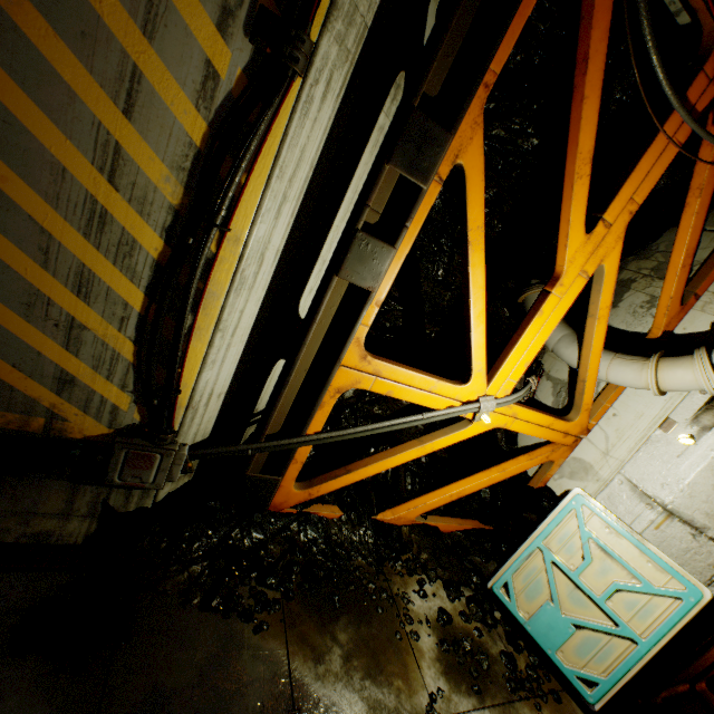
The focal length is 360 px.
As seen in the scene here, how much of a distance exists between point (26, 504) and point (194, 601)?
1.87 m

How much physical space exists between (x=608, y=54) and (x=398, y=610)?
21.6 feet

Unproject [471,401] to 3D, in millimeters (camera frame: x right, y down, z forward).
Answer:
(1520, 586, 4746)

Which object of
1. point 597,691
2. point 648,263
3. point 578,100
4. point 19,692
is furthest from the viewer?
point 648,263

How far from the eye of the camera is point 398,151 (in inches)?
118

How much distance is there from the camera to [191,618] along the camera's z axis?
337 centimetres

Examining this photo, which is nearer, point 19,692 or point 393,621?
point 19,692

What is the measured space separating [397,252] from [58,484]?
4061 mm

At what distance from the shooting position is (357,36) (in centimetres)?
280

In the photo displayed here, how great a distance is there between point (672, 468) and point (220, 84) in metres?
6.31

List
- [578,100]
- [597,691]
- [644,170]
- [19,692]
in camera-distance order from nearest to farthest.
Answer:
[19,692] < [578,100] < [644,170] < [597,691]

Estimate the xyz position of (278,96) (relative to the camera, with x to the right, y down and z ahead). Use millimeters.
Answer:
(-566, -1876, 2570)

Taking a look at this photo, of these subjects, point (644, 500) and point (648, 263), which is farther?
point (648, 263)

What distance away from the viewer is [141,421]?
3.50 meters

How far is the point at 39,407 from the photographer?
3162mm

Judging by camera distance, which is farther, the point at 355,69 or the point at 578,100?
the point at 578,100

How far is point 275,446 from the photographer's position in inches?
160

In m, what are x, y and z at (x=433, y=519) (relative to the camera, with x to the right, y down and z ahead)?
(1.26, 2.68, 5.89)

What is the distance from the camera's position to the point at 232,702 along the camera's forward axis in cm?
298

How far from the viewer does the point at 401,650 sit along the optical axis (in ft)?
13.1

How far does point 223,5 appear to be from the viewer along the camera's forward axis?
7.64ft

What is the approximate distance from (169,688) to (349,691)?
1.64 m

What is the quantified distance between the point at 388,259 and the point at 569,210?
215 cm
